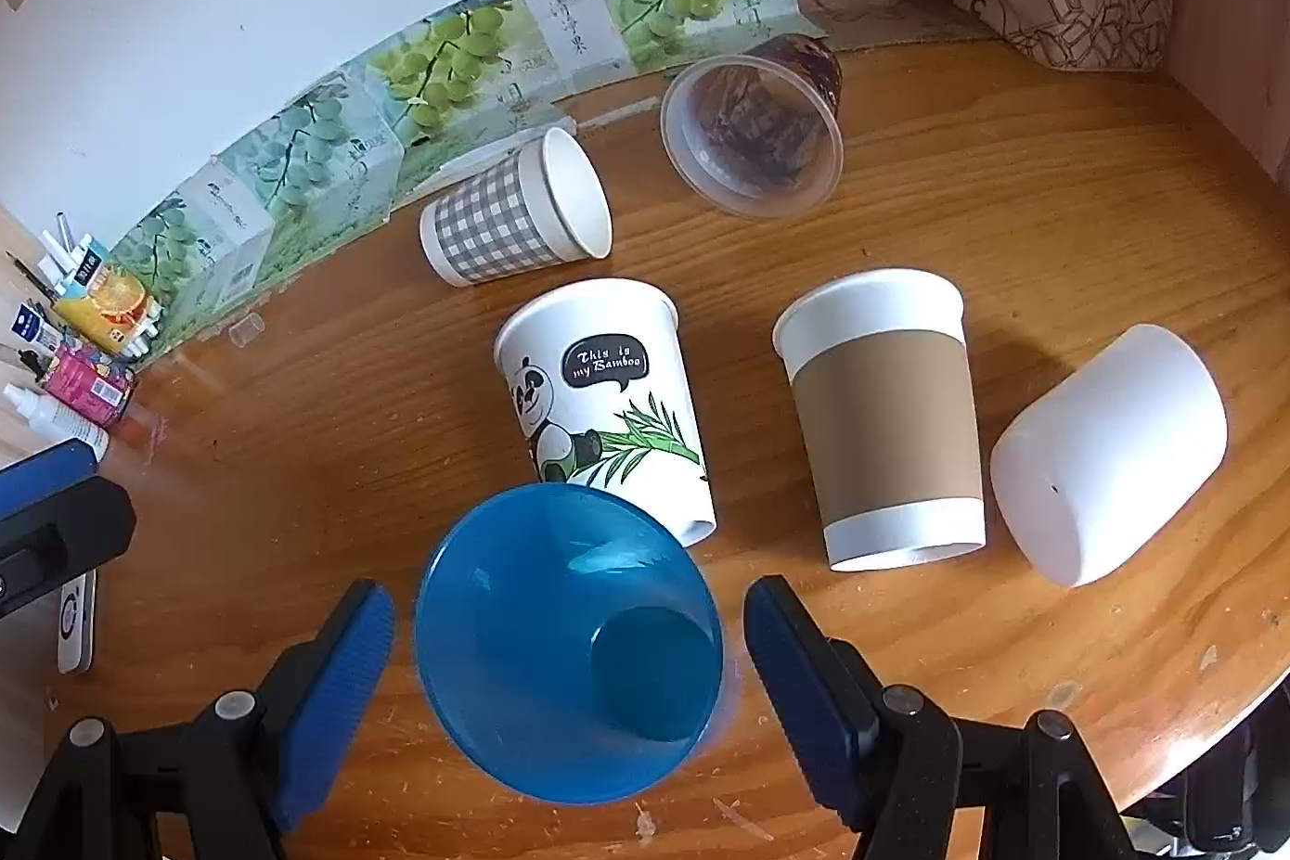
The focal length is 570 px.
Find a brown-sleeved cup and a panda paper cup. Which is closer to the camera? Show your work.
Brown-sleeved cup: pixel (888, 419), depth ~ 14.5 cm
Panda paper cup: pixel (610, 401), depth ~ 17.8 cm
Compare the depths: 14.5 < 17.8
Answer: brown-sleeved cup
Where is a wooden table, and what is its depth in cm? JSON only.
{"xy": [1027, 197], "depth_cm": 21.6}
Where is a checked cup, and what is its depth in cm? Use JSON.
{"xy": [517, 215], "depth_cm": 25.4}
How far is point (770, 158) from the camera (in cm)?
28.1
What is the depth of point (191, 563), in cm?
30.8
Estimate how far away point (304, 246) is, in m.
0.432
